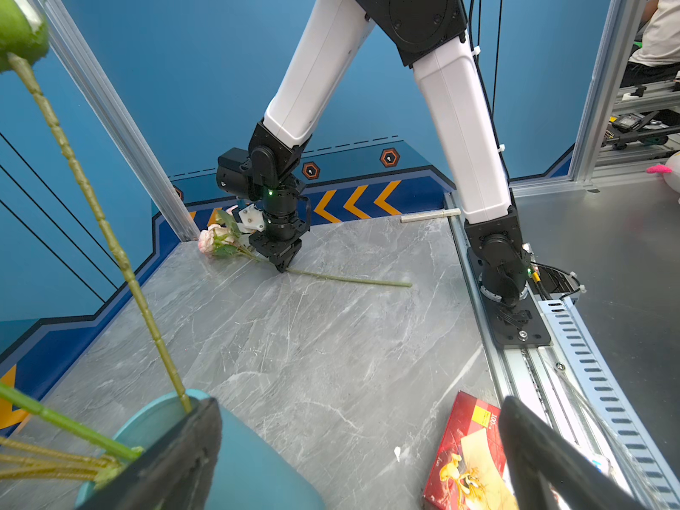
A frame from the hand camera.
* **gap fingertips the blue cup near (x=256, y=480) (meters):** 0.135
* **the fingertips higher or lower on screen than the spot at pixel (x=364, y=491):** higher
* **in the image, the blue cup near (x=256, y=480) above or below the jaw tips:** below
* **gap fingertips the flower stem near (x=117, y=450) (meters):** 0.157
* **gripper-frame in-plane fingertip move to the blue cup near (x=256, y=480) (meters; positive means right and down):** -0.063, 0.113
